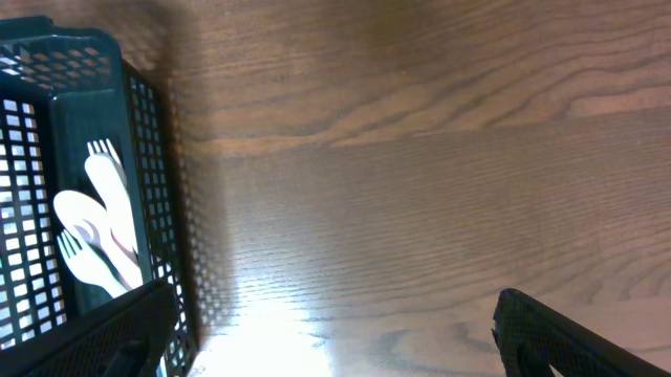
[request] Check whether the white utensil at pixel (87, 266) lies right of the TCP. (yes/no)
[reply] No.
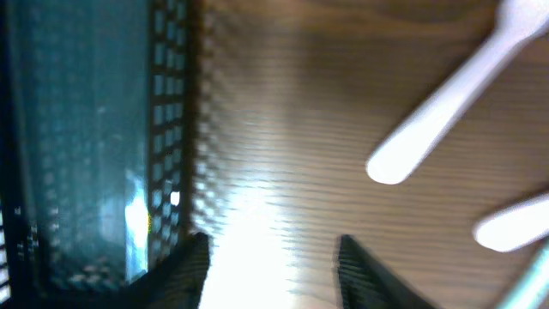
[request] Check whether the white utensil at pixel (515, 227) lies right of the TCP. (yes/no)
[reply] Yes.
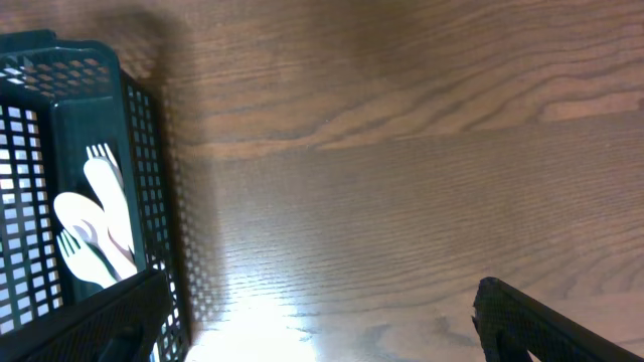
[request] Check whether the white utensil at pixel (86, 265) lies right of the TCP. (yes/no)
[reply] No.
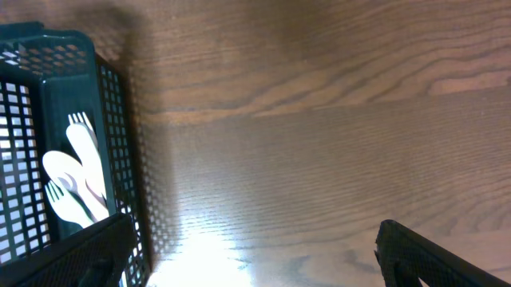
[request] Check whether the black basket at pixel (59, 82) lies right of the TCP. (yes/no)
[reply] No.
